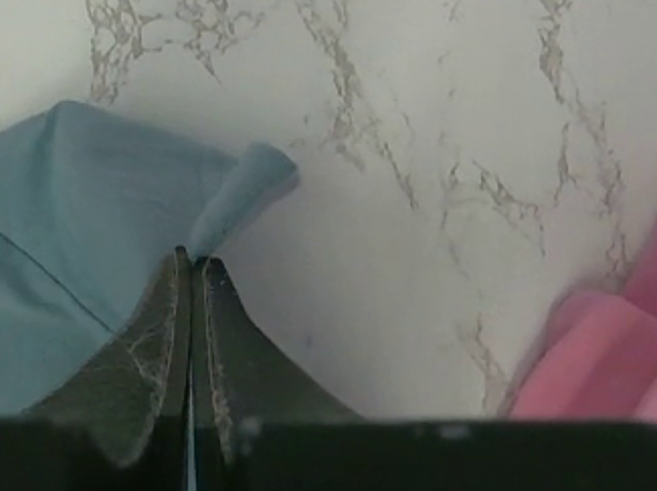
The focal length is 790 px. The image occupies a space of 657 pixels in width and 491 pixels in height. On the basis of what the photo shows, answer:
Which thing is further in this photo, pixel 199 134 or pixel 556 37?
pixel 556 37

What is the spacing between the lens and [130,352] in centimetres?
9.7

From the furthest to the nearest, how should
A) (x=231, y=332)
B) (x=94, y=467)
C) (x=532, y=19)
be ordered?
1. (x=532, y=19)
2. (x=231, y=332)
3. (x=94, y=467)

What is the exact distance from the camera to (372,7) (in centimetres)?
34.8

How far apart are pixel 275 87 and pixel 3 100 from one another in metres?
0.117

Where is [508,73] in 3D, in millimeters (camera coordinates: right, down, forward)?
(78, -77, 360)

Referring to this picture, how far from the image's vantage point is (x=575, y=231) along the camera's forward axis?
364mm

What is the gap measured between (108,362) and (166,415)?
1.8 centimetres

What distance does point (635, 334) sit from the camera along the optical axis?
0.341 metres

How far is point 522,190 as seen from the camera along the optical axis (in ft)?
1.180

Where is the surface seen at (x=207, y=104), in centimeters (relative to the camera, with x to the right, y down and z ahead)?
(-5.2, -6.0, 33.2)

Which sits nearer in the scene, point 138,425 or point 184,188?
point 138,425

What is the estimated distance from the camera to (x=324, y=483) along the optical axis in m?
0.034

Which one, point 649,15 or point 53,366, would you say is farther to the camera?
point 649,15

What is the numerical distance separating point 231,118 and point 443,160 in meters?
0.094

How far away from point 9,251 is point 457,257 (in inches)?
7.42

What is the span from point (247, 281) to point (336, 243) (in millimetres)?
41

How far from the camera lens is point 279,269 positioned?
33.7 centimetres

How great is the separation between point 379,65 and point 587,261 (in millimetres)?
124

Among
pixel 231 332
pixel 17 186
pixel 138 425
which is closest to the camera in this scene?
pixel 138 425

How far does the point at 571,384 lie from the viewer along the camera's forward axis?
34.5cm

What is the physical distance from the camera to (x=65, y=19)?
1.049 ft

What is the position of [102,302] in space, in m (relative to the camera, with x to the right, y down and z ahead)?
(-0.090, 0.023, 0.308)
